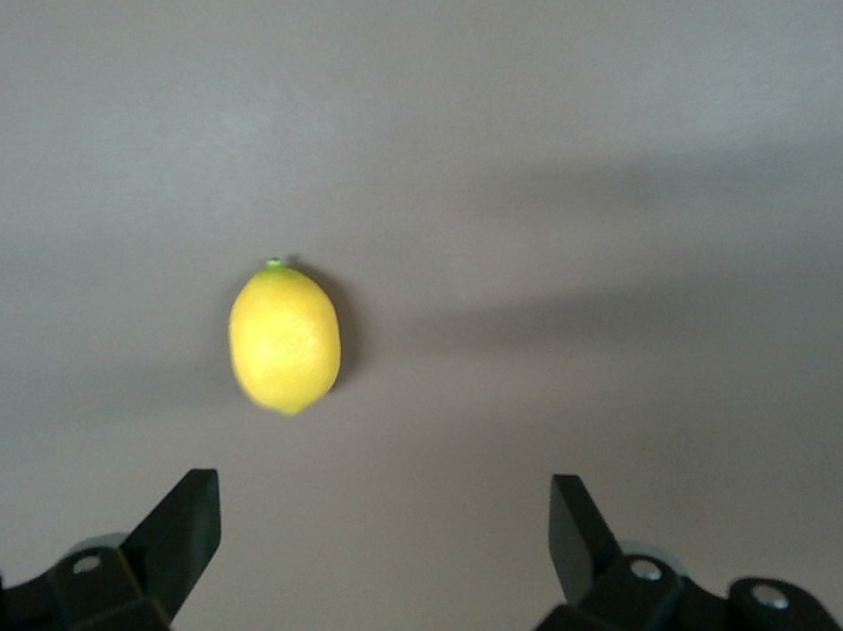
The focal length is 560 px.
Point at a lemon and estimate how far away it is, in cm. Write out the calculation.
Location: (285, 338)
Endpoints: (238, 296), (330, 388)
Size in pixels = sqrt((330 - 238)^2 + (388 - 296)^2) = 130 px
Real size: about 7.6 cm
Distance = focal length * real size / size in pixels = 560 * 7.6 / 130 = 32.7 cm
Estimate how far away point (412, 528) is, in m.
0.422
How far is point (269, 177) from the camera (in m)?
0.367
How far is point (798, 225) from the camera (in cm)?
36.8
